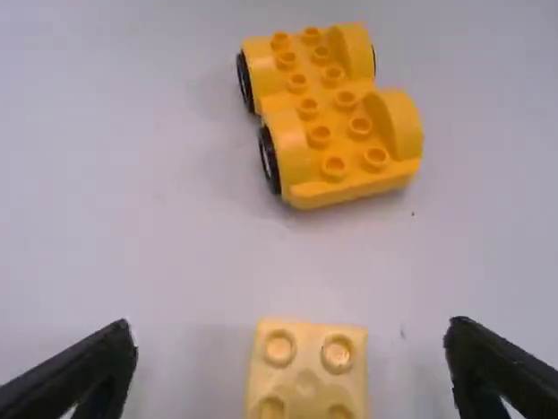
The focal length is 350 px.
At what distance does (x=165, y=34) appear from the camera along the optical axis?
0.693 feet

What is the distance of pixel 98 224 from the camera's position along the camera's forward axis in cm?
14.3

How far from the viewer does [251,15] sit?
0.220m

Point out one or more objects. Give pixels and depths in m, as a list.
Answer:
- studded block (304, 379): 0.090 m

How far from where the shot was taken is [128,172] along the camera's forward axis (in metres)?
0.156

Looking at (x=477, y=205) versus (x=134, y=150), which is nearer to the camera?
(x=477, y=205)

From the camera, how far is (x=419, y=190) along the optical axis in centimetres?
14.8

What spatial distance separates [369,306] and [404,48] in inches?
6.14

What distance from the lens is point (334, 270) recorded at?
0.426ft

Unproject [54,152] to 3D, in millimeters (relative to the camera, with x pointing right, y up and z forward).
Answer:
(-104, 27, 164)

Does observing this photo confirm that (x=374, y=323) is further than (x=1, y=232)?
No

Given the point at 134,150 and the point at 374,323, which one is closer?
the point at 374,323

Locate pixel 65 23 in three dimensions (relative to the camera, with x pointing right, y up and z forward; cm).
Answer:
(-13.1, 11.4, 21.9)

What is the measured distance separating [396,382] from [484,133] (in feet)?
0.407

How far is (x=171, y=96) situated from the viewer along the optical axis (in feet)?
0.597

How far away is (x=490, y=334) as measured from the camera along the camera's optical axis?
0.078 m

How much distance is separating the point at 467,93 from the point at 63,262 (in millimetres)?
203

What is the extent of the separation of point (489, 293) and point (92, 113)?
19.4cm
